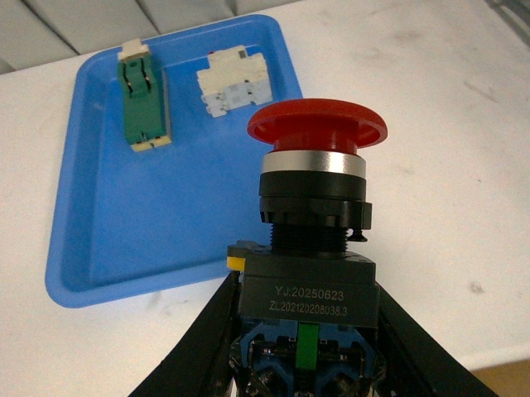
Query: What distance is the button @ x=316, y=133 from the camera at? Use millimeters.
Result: 79 millimeters.
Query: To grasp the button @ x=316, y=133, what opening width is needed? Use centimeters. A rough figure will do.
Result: 1 centimeter.
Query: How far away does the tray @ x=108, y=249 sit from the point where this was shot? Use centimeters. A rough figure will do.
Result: 33 centimeters.
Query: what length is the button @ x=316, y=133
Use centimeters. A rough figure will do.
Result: 3 centimeters.
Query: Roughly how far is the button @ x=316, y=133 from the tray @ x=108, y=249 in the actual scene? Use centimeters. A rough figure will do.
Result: 31 centimeters.
